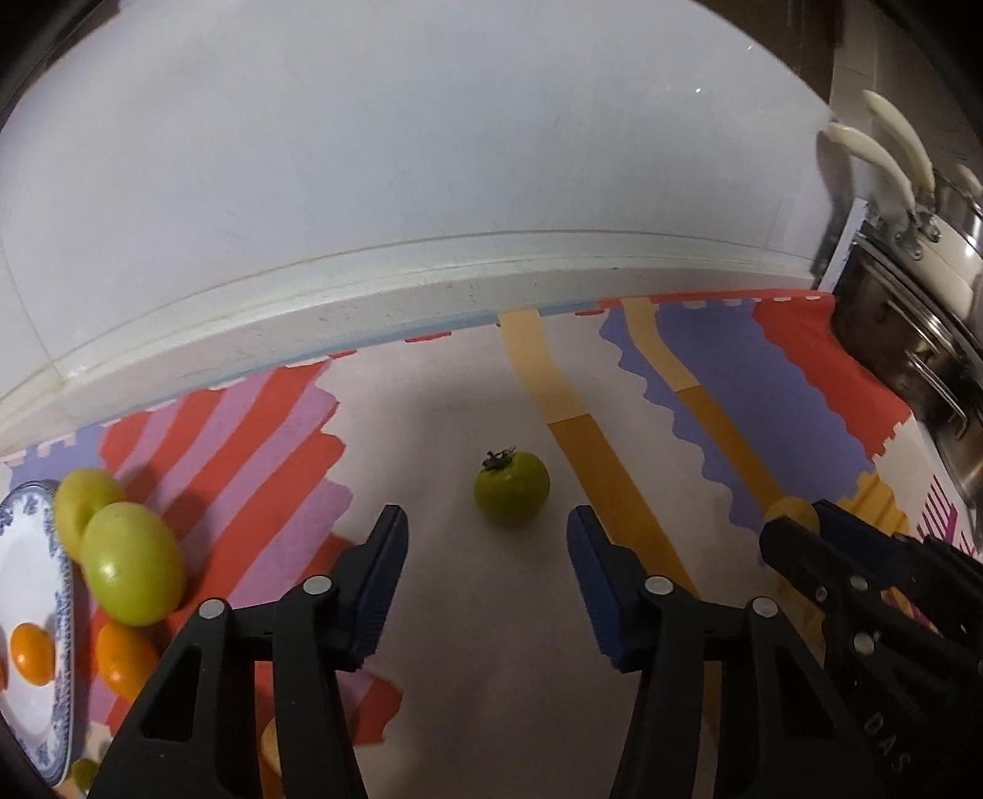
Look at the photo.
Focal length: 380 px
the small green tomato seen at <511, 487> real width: 1.1in
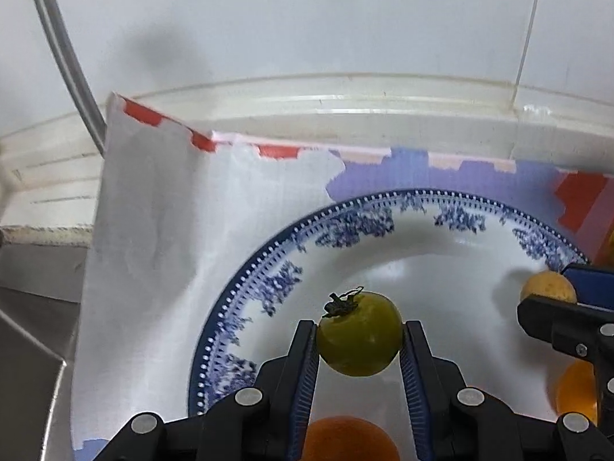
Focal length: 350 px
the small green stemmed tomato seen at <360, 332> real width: 1.1in
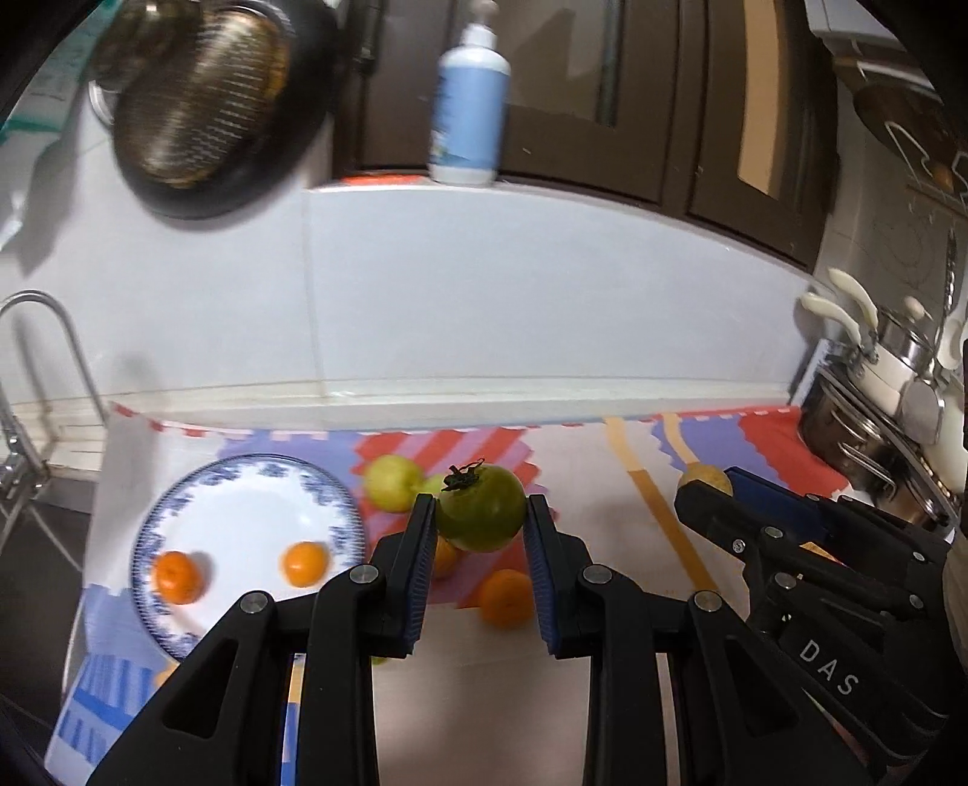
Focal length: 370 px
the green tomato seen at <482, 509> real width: 1.1in
